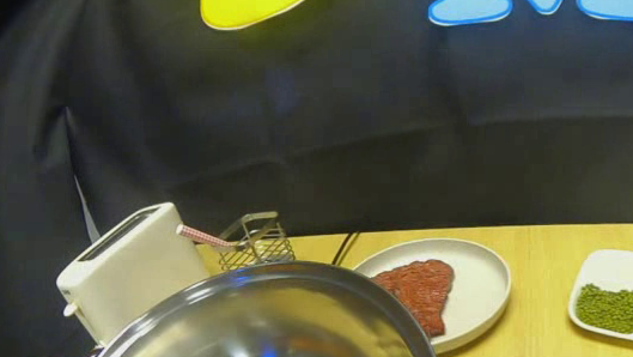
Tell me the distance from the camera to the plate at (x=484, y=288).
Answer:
39.8 cm
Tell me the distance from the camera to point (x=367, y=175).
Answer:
65.0 cm
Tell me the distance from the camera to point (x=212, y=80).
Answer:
73.8 cm
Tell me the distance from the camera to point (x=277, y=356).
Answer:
25.9 cm
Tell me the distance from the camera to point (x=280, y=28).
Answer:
64.1 cm
